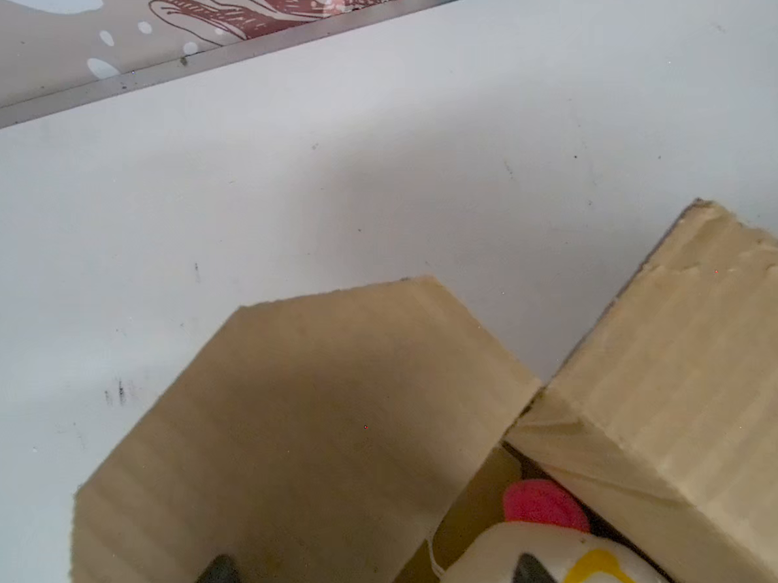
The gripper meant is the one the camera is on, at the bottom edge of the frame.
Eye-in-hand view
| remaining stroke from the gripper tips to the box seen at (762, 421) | 1.6 cm |
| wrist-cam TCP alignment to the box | right: 8.8 cm / up: 2.5 cm |
